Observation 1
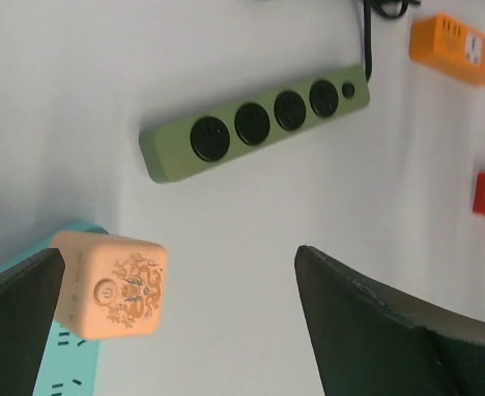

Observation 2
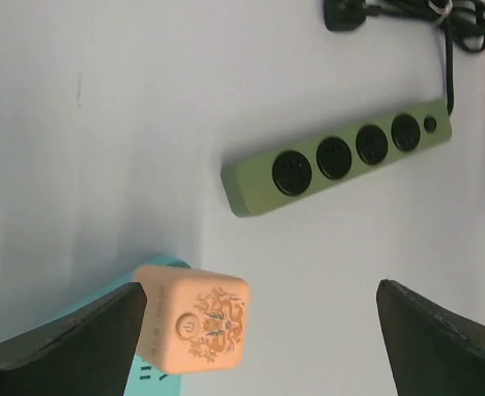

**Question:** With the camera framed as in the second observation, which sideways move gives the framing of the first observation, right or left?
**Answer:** right

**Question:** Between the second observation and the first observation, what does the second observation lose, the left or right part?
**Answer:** right

